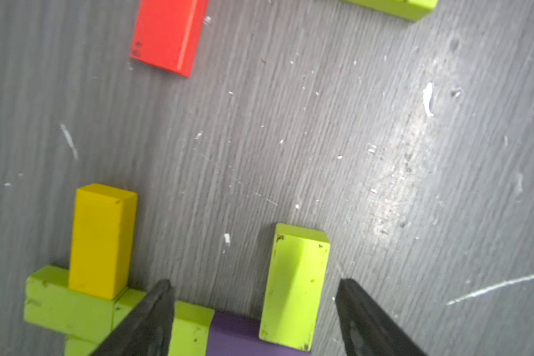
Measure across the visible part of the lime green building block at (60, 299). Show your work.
True size ≈ 6.0 cm
Endpoints: (25, 288), (112, 317)
Size in the image = √((112 − 25)² + (317 − 288)²) = 92 px
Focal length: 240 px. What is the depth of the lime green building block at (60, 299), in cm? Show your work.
Distance from the camera = focal length × true size / size in the image = 240 × 6.0 / 92 = 15.7 cm
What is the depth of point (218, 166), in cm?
14.3
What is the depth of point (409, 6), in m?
0.113
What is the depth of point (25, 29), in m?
0.147
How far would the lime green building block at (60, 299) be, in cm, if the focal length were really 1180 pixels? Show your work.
Distance from the camera = focal length × true size / size in the image = 1180 × 6.0 / 92 = 77.0 cm
